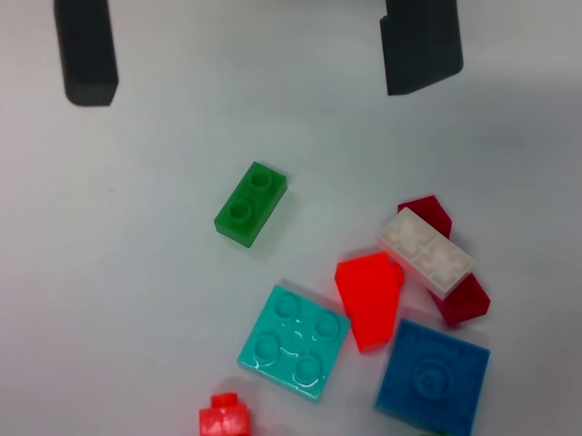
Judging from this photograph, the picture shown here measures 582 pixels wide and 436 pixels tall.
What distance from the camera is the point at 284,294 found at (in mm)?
202

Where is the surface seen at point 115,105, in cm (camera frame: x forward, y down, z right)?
(24.6, -5.1, -8.0)

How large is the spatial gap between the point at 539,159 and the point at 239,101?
0.132 meters

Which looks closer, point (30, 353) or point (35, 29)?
point (30, 353)

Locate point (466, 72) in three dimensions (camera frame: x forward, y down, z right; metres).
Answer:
(0.255, -0.069, 0.078)

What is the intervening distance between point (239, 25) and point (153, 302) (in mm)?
140

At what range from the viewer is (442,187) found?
0.230 metres

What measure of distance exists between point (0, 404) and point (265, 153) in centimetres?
13.6

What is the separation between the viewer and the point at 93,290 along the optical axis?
211 mm

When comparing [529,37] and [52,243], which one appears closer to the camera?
[52,243]

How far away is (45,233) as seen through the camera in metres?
0.220

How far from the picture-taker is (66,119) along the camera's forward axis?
24.3 cm

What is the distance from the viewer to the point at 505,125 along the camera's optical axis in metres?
0.243

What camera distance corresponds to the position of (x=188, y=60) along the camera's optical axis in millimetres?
257

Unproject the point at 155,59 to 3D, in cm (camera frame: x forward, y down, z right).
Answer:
(25.7, -7.5, -6.5)

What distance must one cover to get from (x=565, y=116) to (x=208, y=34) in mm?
167

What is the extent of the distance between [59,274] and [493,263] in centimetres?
16.8

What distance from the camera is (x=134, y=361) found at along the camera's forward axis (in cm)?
20.0

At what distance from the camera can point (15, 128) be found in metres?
0.241

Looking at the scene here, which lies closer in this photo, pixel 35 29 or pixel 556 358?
pixel 556 358

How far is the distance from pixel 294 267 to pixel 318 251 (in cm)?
1.2
